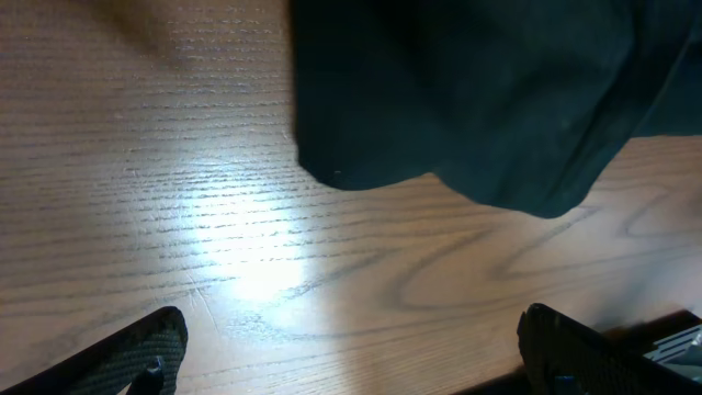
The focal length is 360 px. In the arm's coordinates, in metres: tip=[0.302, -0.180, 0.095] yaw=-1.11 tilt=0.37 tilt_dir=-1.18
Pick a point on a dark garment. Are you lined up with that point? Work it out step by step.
Dark garment: at (496, 93)
Where the gripper would land: (277, 173)
Error right in the image ~ 0.115 m
Error up in the image ~ 0.037 m
Image right, in the arm's axes = (cos(yaw), sin(yaw)) = (cos(-1.11), sin(-1.11)) = (0.445, -0.896)
Image up, in the arm's axes = (-sin(yaw), cos(yaw)) = (0.896, 0.445)
Move = error right * image right + error up * image up = 0.115 * (0.445, -0.896) + 0.037 * (0.896, 0.445) = (0.084, -0.087) m
Goal = tip + move = (0.302, -0.180) + (0.084, -0.087) = (0.386, -0.267) m
Distance to move = sqrt(0.084**2 + (-0.087)**2) = 0.121 m
Lined up (within 0.02 m)? 0.121 >= 0.02, so no
